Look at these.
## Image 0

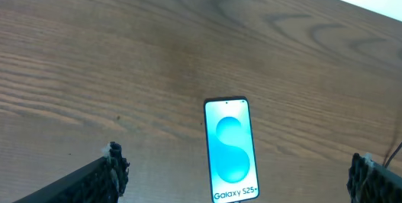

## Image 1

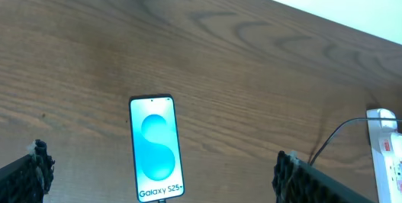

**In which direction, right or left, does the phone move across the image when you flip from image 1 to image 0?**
right

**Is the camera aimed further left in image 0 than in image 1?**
yes

